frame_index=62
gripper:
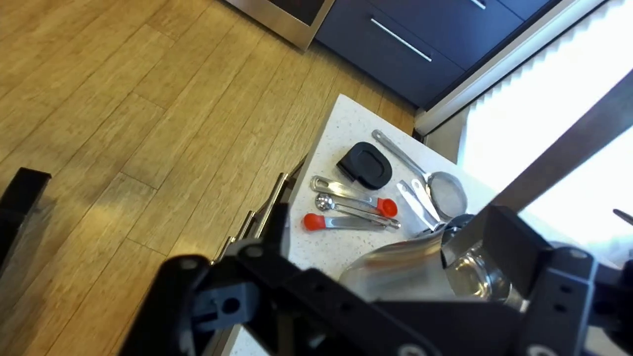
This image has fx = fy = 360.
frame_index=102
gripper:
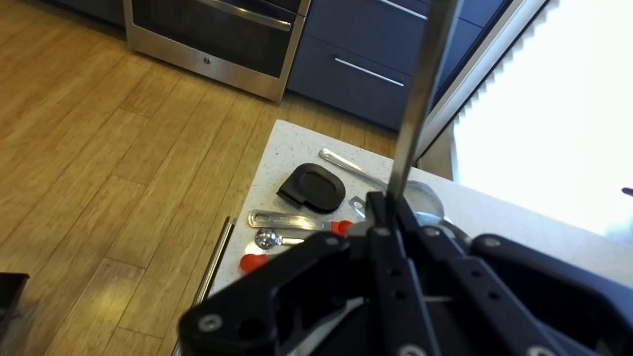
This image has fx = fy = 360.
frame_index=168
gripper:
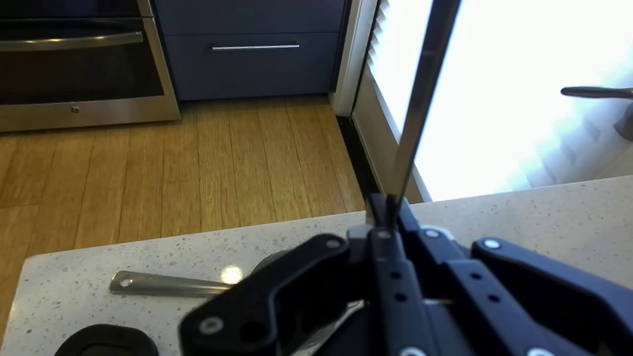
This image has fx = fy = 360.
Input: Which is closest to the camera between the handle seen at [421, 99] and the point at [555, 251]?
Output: the handle seen at [421, 99]
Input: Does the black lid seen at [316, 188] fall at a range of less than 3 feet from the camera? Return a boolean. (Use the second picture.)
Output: true
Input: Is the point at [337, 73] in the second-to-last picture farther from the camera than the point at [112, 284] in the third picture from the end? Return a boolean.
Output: true
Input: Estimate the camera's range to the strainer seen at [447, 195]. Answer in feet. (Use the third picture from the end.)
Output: 1.6 feet
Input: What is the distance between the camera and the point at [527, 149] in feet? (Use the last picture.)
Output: 2.2 feet
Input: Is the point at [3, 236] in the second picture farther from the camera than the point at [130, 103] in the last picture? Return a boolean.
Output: false
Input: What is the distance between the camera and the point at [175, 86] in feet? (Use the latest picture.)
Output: 4.9 feet
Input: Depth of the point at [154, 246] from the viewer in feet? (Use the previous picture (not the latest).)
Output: 4.0 feet
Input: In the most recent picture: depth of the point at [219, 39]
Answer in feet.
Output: 4.5 feet
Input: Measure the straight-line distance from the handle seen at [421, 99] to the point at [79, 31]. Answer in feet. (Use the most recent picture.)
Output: 4.6 feet
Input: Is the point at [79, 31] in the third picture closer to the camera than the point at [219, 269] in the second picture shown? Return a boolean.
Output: false
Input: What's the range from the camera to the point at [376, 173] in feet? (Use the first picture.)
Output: 1.5 feet
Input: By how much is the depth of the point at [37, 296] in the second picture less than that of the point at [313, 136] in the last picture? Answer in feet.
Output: 2.0 feet
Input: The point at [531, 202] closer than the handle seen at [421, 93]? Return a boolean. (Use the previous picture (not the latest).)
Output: false
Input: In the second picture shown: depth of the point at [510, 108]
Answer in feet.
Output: 4.1 feet
